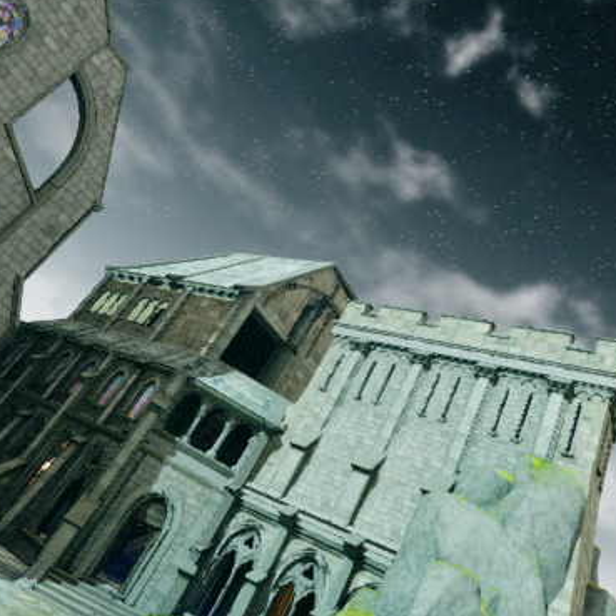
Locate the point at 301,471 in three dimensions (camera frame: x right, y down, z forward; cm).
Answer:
(-13, 705, 2339)

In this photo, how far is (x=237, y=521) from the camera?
23.3 meters

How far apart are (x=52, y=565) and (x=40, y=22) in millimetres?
21956

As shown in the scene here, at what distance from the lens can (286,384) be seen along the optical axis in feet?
104

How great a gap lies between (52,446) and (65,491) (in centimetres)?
259

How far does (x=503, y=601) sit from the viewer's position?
15350 millimetres

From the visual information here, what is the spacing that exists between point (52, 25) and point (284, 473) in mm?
21813

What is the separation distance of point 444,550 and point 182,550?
37.6ft

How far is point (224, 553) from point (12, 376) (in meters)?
16.9

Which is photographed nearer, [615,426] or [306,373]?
[615,426]

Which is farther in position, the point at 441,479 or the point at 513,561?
the point at 441,479

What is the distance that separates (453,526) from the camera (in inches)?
675

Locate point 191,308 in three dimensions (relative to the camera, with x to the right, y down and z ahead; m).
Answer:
(-6.22, -0.01, 30.58)

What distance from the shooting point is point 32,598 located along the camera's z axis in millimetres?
19158

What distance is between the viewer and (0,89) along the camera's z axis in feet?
77.1

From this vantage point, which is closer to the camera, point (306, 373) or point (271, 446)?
point (271, 446)

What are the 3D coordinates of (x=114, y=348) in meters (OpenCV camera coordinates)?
(-9.74, 2.06, 29.12)

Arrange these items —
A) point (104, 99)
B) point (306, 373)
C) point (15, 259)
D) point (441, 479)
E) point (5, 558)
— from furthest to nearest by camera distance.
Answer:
point (306, 373), point (104, 99), point (15, 259), point (5, 558), point (441, 479)

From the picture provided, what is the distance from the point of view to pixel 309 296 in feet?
107

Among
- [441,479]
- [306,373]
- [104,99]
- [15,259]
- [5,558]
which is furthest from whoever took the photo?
[306,373]

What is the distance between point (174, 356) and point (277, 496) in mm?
8974

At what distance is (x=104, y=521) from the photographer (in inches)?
895

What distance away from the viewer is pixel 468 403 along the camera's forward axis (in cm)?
2173
